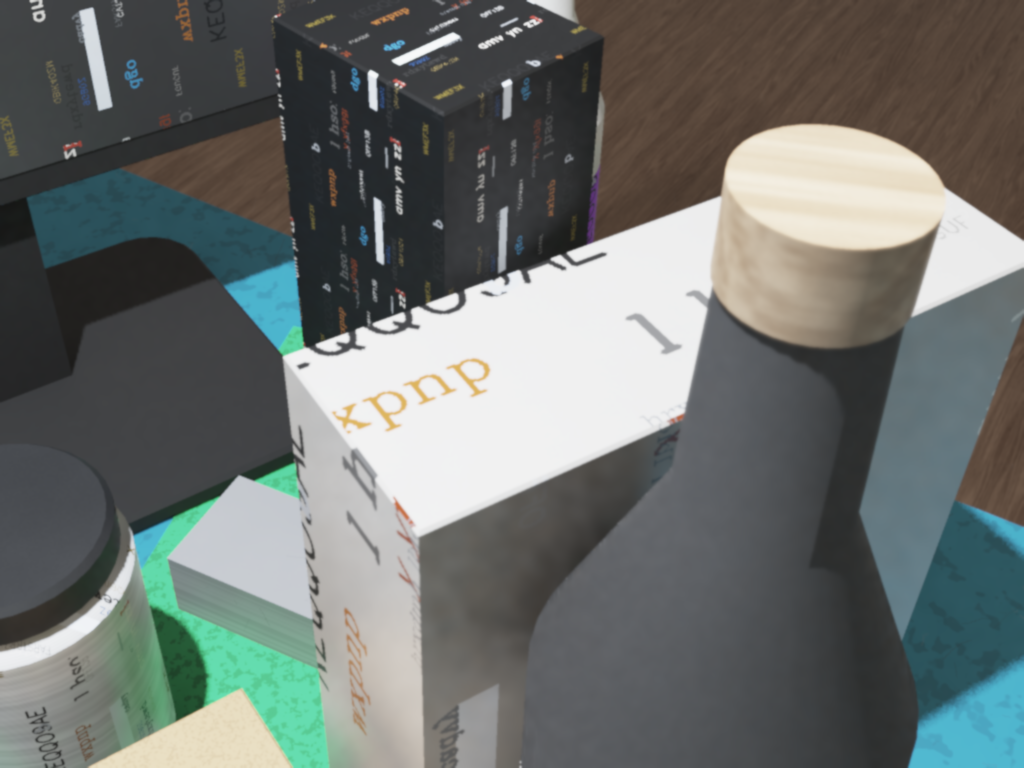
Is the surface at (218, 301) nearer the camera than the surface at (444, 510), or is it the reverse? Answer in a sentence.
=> Of the surface at (218, 301) and the surface at (444, 510), the lower depth value goes to the surface at (444, 510).
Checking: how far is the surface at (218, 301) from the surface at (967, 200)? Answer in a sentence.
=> A straight line from the surface at (218, 301) to the surface at (967, 200) would be 1885 mm long.
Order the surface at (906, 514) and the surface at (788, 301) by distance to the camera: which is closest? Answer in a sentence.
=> Between the surface at (788, 301) and the surface at (906, 514), the nearer to the camera turns out to be the surface at (788, 301).
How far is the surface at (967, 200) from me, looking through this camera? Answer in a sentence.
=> The camera depth at the surface at (967, 200) is 2254 mm.
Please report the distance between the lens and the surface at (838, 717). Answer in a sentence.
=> From the lens, the surface at (838, 717) is about 230 mm away.
